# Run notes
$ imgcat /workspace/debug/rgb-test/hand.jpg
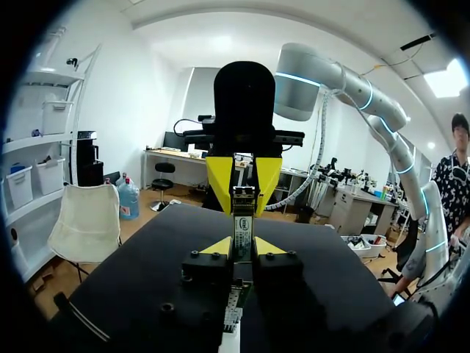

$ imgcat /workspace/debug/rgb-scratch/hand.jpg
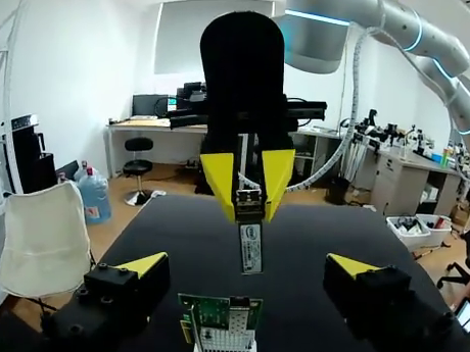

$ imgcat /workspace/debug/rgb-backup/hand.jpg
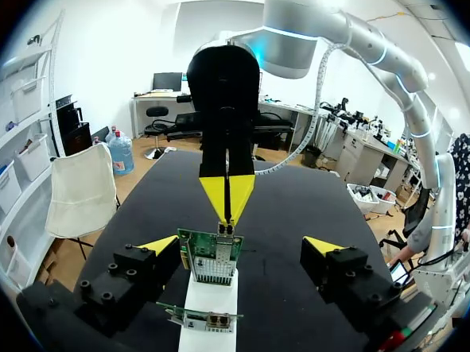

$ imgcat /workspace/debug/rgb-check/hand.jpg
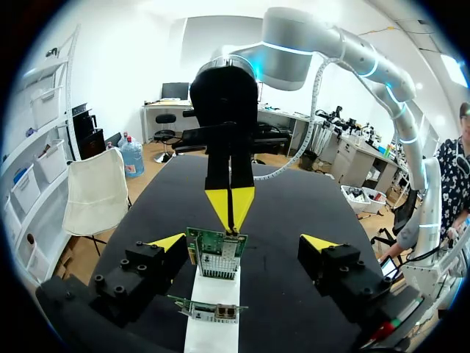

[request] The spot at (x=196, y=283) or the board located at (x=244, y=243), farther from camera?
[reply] the spot at (x=196, y=283)
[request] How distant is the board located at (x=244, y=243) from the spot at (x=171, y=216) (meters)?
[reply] roughly 0.25 metres
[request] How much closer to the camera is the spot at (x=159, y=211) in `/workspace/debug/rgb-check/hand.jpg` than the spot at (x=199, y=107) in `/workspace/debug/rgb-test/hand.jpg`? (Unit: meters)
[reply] 2.43 metres
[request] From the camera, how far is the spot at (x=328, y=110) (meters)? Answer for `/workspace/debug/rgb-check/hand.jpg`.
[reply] roughly 2.39 metres
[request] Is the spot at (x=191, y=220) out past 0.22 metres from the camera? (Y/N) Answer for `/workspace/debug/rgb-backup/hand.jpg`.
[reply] Y
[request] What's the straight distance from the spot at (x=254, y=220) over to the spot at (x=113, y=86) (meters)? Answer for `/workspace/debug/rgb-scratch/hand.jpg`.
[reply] roughly 2.98 metres
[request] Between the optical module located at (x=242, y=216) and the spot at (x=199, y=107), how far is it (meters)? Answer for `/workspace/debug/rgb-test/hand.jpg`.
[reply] roughly 3.16 metres
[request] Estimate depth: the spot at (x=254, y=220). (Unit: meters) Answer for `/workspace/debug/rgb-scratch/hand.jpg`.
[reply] roughly 0.11 metres
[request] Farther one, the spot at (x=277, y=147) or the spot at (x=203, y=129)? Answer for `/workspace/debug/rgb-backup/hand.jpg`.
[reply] the spot at (x=277, y=147)
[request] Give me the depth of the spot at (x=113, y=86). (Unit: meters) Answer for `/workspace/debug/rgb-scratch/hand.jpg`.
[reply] roughly 2.31 metres
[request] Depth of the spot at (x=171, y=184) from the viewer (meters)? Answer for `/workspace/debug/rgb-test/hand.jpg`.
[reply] roughly 1.93 metres
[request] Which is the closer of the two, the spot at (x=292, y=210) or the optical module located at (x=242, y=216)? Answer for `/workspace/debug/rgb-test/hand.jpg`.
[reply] the optical module located at (x=242, y=216)
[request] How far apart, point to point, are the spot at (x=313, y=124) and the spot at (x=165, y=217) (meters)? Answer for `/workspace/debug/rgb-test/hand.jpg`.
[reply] roughly 3.00 metres
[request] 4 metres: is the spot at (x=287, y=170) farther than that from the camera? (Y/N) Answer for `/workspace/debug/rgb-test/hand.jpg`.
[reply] N
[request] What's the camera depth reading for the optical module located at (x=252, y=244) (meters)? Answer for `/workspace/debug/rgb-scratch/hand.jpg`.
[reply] roughly 0.12 metres
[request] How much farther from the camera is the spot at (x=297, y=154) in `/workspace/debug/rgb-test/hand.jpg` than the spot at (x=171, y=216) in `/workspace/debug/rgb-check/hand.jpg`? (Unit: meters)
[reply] 2.45 metres
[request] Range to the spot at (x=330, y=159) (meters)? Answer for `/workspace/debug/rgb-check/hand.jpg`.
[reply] roughly 2.21 metres
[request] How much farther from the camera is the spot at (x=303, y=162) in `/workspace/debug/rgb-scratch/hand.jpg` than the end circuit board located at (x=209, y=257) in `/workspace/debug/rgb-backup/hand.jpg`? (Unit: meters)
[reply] 2.56 metres
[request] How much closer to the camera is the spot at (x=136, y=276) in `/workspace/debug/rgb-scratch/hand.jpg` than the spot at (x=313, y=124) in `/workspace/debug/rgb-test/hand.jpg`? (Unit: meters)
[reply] 2.59 metres
